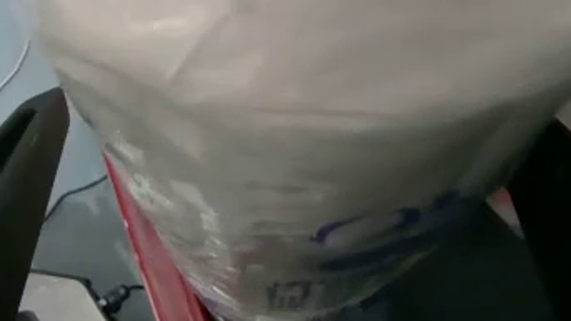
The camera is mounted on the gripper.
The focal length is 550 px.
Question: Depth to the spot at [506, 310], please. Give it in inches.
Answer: Around 7.7 inches.

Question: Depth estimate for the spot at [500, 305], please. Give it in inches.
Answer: It's about 7.8 inches away.

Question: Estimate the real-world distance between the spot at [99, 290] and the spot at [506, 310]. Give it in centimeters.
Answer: About 93.6 centimeters, straight-line.

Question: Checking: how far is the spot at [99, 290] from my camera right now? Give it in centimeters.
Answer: Somewhere near 100.8 centimeters.

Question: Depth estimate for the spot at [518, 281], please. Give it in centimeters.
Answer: Depth: 19.8 centimeters.

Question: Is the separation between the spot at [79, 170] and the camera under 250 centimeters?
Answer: yes

